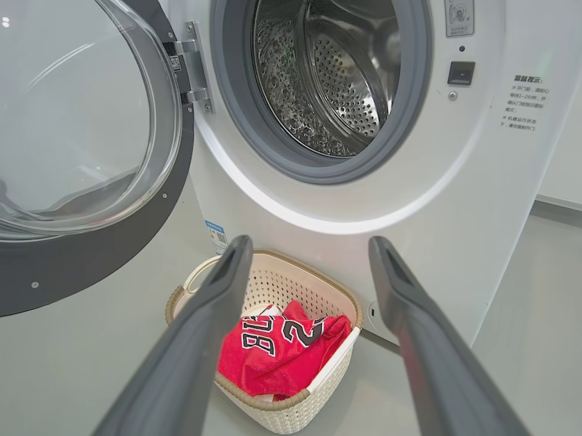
Depth to the spot at pixel x=314, y=402, please.
(A) 39 cm
(B) 18 cm

(A) 39 cm

Give me the range from the camera to the spot at pixel x=331, y=163.
(A) 45 cm
(B) 24 cm
(C) 84 cm
(D) 13 cm

(A) 45 cm

what is distance between the spot at pixel x=176, y=238 and the spot at pixel x=257, y=224
(A) 25 cm
(B) 47 cm

(B) 47 cm

Which one is more in the foreground, the spot at pixel x=176, y=238 or the spot at pixel x=567, y=375?
(A) the spot at pixel x=176, y=238
(B) the spot at pixel x=567, y=375

(B) the spot at pixel x=567, y=375

Determine whether the spot at pixel x=551, y=77 or the spot at pixel x=310, y=376 is closer to the camera.
(A) the spot at pixel x=310, y=376
(B) the spot at pixel x=551, y=77

(B) the spot at pixel x=551, y=77

How far would I have to move to get from the spot at pixel x=310, y=376 to the spot at pixel x=331, y=163 in a straight line?
(A) 55 cm
(B) 12 cm
(C) 33 cm
(D) 20 cm

(C) 33 cm

